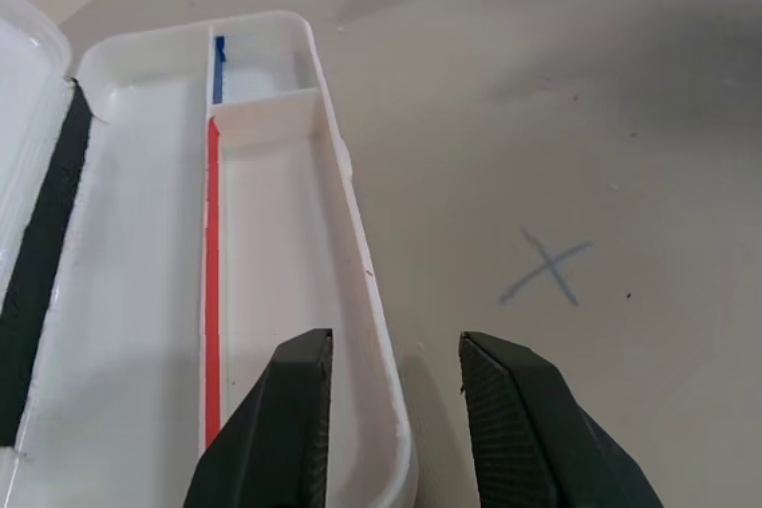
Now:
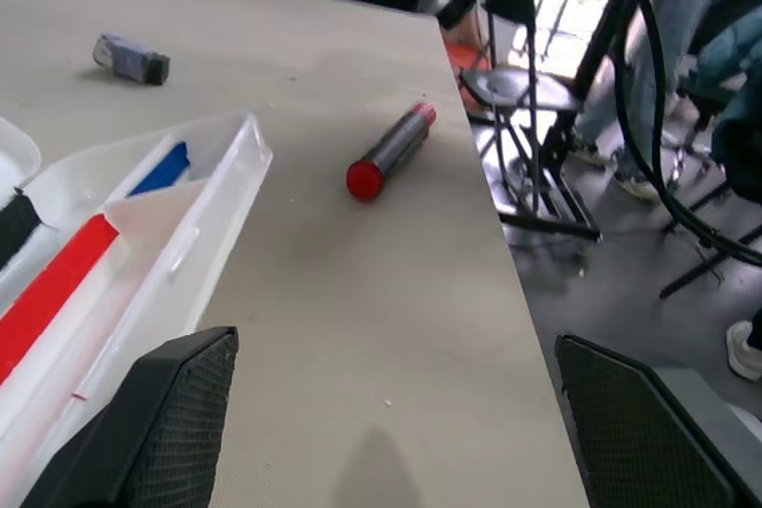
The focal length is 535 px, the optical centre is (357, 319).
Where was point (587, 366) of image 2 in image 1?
on the gripper
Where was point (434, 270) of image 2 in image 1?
out of view
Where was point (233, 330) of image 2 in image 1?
on the gripper
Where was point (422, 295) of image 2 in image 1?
out of view
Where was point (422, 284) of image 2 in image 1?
out of view
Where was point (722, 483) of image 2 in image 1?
on the gripper
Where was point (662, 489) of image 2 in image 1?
on the gripper
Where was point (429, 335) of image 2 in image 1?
out of view
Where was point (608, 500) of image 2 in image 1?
on the gripper
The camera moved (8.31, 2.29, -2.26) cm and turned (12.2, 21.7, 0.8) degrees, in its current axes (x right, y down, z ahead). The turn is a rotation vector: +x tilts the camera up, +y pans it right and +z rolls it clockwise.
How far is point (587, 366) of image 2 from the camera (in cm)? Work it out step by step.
Match in image 1: it moves with the camera, so can't triangulate
Depth by eye ≈ 9.4 cm
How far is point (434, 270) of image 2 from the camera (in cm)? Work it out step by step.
Match in image 1: out of view, so can't triangulate
Depth by eye ≈ 23.2 cm
